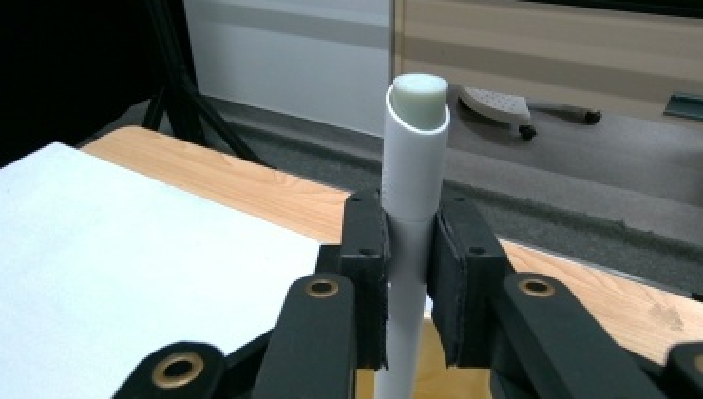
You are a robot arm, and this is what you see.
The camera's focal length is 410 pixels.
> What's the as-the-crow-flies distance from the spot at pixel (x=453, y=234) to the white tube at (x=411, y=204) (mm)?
around 11 millimeters
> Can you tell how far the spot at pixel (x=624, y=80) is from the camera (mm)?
around 1100 millimeters
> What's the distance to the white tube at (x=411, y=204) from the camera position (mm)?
around 90 millimeters
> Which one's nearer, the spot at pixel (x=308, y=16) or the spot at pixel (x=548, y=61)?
the spot at pixel (x=548, y=61)
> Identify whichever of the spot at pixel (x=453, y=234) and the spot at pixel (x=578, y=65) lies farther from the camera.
the spot at pixel (x=578, y=65)
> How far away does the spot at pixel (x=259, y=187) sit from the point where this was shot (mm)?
around 491 millimeters
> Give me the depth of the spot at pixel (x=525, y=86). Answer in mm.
around 1242 millimeters
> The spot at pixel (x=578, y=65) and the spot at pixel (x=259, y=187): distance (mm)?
around 1055 millimeters
